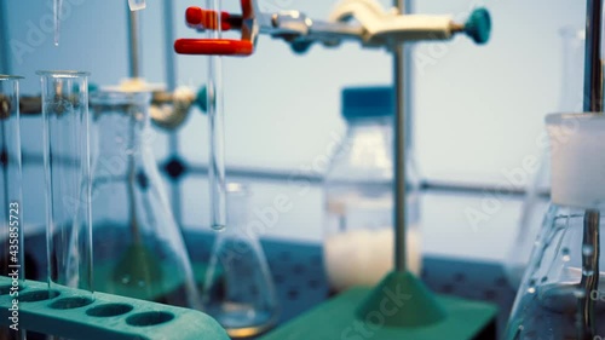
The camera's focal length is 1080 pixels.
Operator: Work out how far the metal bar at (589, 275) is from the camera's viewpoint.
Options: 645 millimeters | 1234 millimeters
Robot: 645 millimeters
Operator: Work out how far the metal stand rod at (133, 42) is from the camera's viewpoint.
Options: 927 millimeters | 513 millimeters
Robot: 927 millimeters
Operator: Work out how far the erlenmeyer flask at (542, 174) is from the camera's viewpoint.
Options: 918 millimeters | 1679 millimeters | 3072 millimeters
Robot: 918 millimeters
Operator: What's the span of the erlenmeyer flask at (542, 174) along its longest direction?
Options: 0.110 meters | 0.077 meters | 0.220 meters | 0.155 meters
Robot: 0.220 meters
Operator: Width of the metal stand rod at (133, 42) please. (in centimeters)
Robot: 0.9 centimeters.
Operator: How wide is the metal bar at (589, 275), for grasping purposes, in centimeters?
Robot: 0.9 centimeters.
